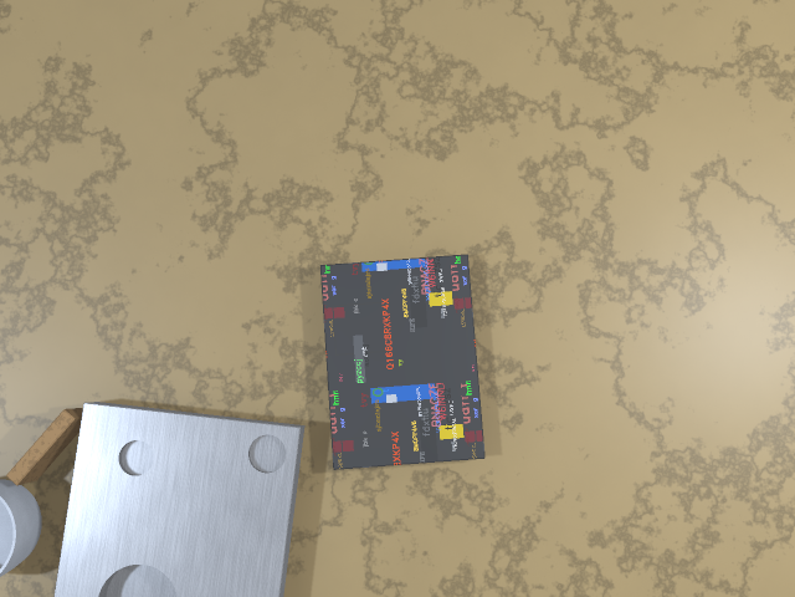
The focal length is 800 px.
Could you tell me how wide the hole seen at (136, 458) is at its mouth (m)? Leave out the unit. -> 0.021
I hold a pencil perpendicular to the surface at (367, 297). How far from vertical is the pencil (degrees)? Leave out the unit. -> 0
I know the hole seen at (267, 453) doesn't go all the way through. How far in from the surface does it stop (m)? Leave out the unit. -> 0.004
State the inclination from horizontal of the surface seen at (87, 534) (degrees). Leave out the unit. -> 0
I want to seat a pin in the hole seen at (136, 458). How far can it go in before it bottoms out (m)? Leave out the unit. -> 0.005
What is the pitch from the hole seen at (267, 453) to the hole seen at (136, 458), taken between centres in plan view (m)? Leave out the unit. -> 0.077
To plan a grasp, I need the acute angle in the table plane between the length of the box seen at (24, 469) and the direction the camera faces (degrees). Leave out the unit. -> 42
